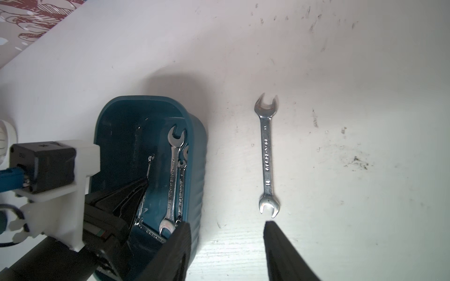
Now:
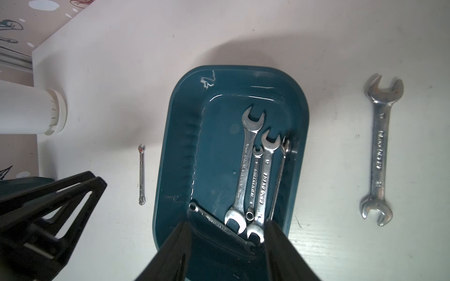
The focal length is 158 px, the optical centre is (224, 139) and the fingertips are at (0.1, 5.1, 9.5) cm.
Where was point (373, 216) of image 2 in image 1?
[269, 210]
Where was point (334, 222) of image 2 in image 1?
[243, 219]
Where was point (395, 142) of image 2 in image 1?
[278, 148]
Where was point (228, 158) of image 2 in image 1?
[160, 174]
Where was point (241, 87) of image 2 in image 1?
[161, 111]
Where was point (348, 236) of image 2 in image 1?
[253, 230]
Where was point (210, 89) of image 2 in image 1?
[138, 114]
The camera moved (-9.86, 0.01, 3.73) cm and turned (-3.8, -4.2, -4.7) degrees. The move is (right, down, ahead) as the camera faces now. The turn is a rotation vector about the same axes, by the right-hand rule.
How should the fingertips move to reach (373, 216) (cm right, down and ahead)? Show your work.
Same point in image 1: (269, 210)
Lens distortion: small
With the camera's turn undone = (269, 210) rotated by (3.8, 4.2, 4.7) degrees = (275, 203)
Disparity in x = 275 - 373 = -98 px
Pixels from centre = 275 - 224 = 51 px
Depth = (focal length × move right - pixels from centre × move ahead) / disparity = (158 × (-9.86) - 51 × 3.73) / (-98) = (-1557.88 - 190.23) / (-98) = -1748.11 / (-98) = 17.8 cm
Right of the camera ≈ 16.9 cm
Down from the camera ≈ 8.1 cm
Offset = (right, down, depth) - fingertips = (16.9, 8.1, 17.8) - (0.1, 5.1, 9.5) = (16.8, 3.0, 8.3) cm
Would closing now pinch that exact spot? no
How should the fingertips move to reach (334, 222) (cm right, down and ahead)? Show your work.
Same point in image 1: (243, 219)
Lens distortion: small
With the camera's turn undone = (243, 219) rotated by (3.8, 4.2, 4.7) degrees = (248, 209)
Disparity in x = 248 - 334 = -86 px
Pixels from centre = 248 - 224 = 24 px
Depth = (focal length × move right - pixels from centre × move ahead) / disparity = (158 × (-9.86) - 24 × 3.73) / (-86) = (-1557.88 - 89.52) / (-86) = -1647.4 / (-86) = 19.2 cm
Right of the camera ≈ 13.4 cm
Down from the camera ≈ 9.4 cm
Offset = (right, down, depth) - fingertips = (13.4, 9.4, 19.2) - (0.1, 5.1, 9.5) = (13.3, 4.3, 9.7) cm
Would closing now pinch that exact spot? no
